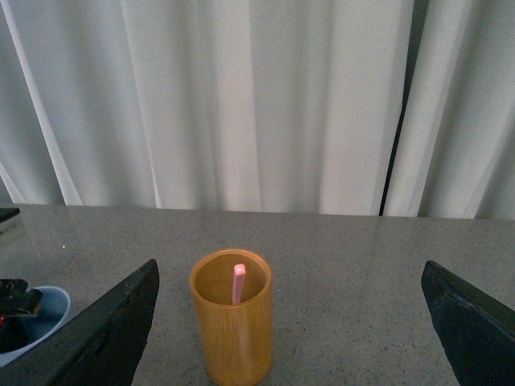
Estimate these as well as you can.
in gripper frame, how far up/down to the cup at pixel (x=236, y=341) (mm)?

It's 198 millimetres down.

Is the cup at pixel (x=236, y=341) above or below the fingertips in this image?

In the image, the cup at pixel (x=236, y=341) is below the fingertips.

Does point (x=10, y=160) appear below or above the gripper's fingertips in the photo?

In the photo, point (x=10, y=160) is above the gripper's fingertips.

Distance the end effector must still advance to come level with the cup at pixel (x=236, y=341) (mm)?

That'd be 116 millimetres.

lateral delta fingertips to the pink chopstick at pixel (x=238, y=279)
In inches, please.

About 0.9 inches left, I think.

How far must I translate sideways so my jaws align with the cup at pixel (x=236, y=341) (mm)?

28 millimetres left.

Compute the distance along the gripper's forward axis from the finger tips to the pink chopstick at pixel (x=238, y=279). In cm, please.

Looks like 8.7 centimetres.

